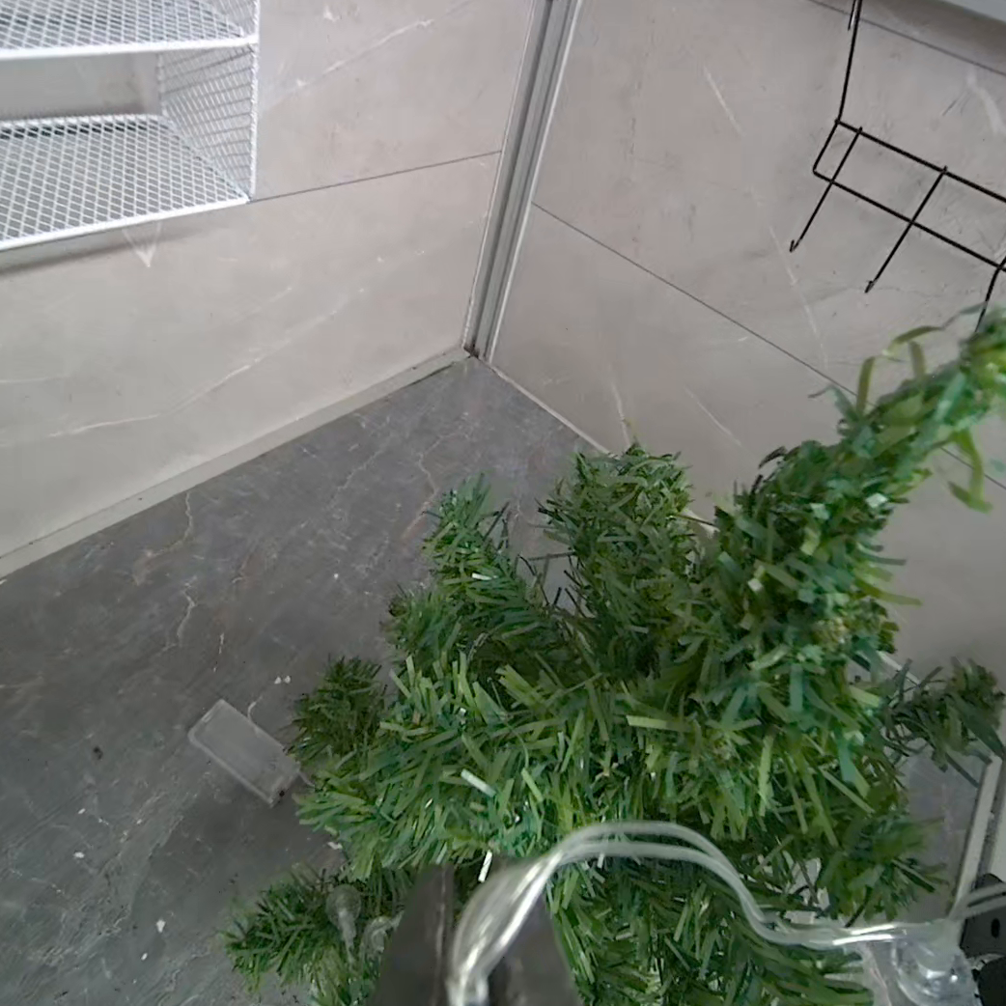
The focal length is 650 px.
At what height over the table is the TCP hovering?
To bring its tips level with the table, the hand must descend 14.7 inches.
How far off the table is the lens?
The lens's height over the table is 18.7 inches.
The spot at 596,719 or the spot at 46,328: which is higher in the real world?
The one that's higher is the spot at 596,719.
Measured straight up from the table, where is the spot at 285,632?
Relative to the table, the height of the spot at 285,632 is 0.0 inches.
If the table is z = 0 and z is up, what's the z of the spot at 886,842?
The spot at 886,842 is 12.4 inches above the table.
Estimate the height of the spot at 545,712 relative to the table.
The spot at 545,712 is 11.6 inches above the table.
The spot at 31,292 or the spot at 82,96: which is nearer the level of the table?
The one that's lower is the spot at 31,292.
